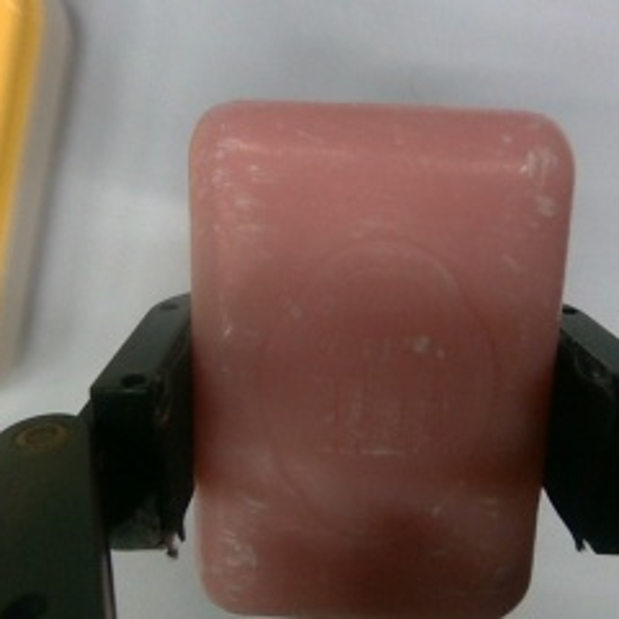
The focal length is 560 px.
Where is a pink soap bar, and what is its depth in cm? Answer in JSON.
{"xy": [383, 212], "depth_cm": 6.2}
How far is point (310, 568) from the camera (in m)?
0.071
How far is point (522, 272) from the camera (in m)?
0.064
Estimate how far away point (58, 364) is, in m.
0.177
